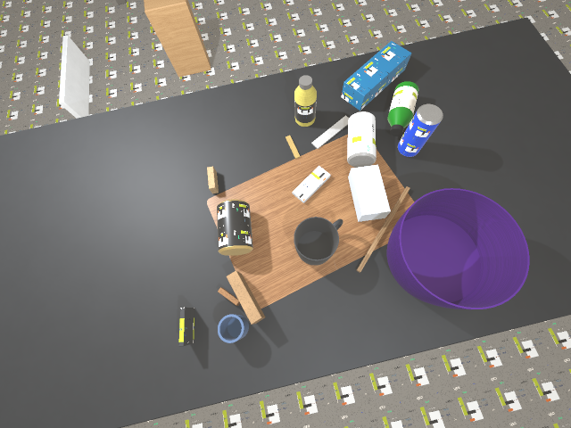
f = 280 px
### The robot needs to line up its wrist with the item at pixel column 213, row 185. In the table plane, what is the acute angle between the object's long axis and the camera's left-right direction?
80 deg.

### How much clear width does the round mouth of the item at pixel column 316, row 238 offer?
86 mm.

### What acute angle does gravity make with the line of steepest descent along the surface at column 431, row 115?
90 deg.

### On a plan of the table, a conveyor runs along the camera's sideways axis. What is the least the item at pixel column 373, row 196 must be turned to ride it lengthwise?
83 deg.

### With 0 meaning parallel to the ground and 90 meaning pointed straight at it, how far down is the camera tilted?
70 deg.

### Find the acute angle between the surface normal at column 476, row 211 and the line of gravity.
86 deg.

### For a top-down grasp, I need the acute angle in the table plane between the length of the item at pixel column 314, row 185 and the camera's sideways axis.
46 deg.

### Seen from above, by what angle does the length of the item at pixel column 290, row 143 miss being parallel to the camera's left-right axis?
69 deg.

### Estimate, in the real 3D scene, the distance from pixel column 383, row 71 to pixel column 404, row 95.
92 mm.

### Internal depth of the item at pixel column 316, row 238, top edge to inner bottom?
83 mm.

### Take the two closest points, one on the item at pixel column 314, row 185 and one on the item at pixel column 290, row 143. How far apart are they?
56 mm.

